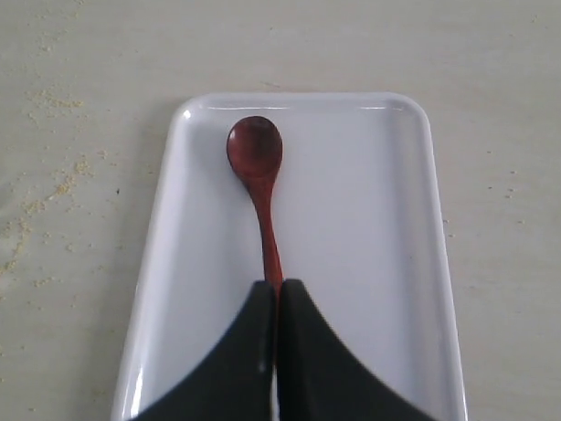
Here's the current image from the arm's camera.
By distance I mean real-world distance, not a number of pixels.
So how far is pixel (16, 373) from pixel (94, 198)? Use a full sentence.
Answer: As the crow flies, pixel (16, 373) to pixel (94, 198) is 0.125 m.
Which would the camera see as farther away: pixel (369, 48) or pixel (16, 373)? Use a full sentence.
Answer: For pixel (369, 48) versus pixel (16, 373), the deeper object is pixel (369, 48).
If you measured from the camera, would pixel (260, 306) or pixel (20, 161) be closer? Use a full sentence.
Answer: Comparing how far pixel (260, 306) and pixel (20, 161) are from the camera, the nearer is pixel (260, 306).
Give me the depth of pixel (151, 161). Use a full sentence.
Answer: Relative to the camera, pixel (151, 161) sits at a depth of 0.349 m.
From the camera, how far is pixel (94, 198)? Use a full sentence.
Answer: The camera is separated from pixel (94, 198) by 0.338 m.
